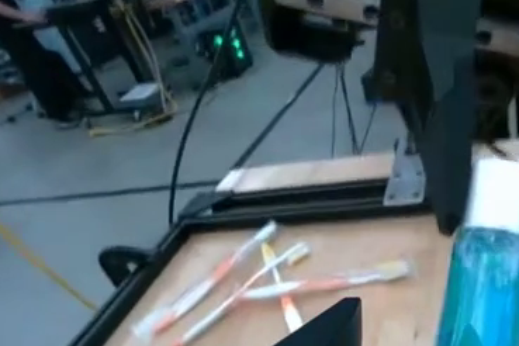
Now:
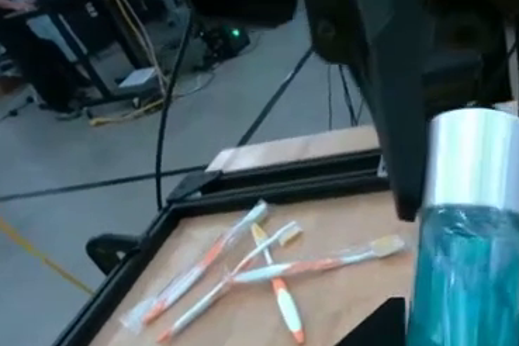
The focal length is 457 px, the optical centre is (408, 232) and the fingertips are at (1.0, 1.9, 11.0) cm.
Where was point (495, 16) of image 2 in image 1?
[511, 79]
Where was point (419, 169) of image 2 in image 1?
[462, 198]
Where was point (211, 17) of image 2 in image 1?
[280, 51]
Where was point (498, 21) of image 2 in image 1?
[513, 83]
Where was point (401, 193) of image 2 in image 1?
[446, 214]
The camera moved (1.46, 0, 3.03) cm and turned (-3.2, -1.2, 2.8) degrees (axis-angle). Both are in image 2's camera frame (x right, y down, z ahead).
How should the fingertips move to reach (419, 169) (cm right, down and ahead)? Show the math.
Match in image 1: (462, 198)
Lens distortion: small
Corrected for the turn = (462, 198) rotated by (3.2, 1.2, -2.8) degrees = (470, 169)
Parallax in x = 470 − 419 = 51 px
Pixels from centre = 470 − 408 = 62 px
Depth = (focal length × move right − pixels from centre × move ahead) / parallax = (457 × 1.46 − 62 × 3.03) / 51 = (667.22 − 187.86) / 51 = 479.36 / 51 = 9.4 cm
Right of the camera = (x − centre x) × depth / focal length = (419 − 408) × 9.4 / 457 = 0.2 cm
Down from the camera = (y − centre y) × depth / focal length = (169 − 232) × 9.4 / 457 = -1.3 cm
From the fingertips = (right, down, depth) − fingertips = (0.2, -1.3, 9.4) − (1.0, 1.9, 11.0) = (-0.8, -3.2, -1.6) cm
Between the fingers? no
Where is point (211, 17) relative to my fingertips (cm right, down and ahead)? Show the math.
Match in image 1: (280, 51)
Lens distortion: small
Corrected for the turn = (280, 51) rotated by (3.2, 1.2, -2.8) degrees = (278, 28)
Parallax in x = 278 − 211 = 67 px
Pixels from centre = 278 − 408 = -130 px
Depth = (focal length × move right − pixels from centre × move ahead) / parallax = (457 × 1.46 − (-130) × 3.03) / 67 = (667.22 − (-393.9)) / 67 = 1061.12 / 67 = 15.8 cm
Right of the camera = (x − centre x) × depth / focal length = (211 − 408) × 15.8 / 457 = -6.8 cm
Down from the camera = (y − centre y) × depth / focal length = (17 − 232) × 15.8 / 457 = -7.4 cm
From the fingertips = (right, down, depth) − fingertips = (-6.8, -7.4, 15.8) − (1.0, 1.9, 11.0) = (-7.8, -9.3, 4.8) cm
Between the fingers? no
